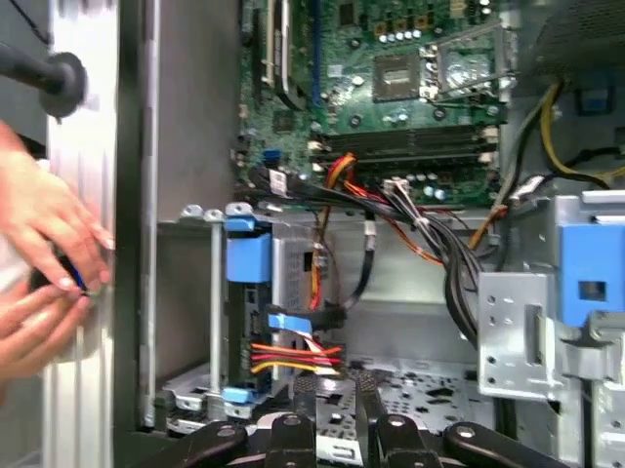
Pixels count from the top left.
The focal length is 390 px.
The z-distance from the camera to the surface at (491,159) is 0.317 m.
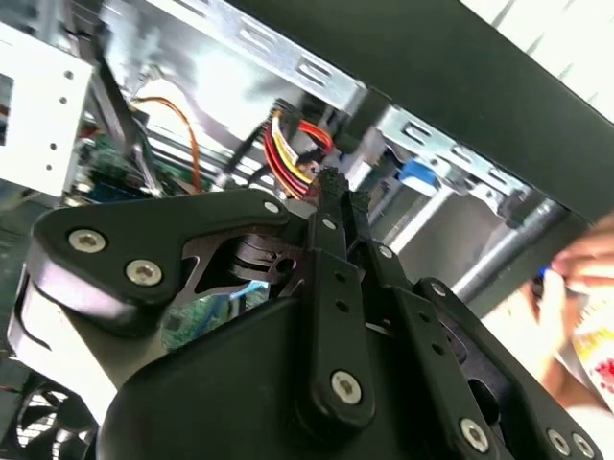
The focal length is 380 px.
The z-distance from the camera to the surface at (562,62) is 0.304 m.
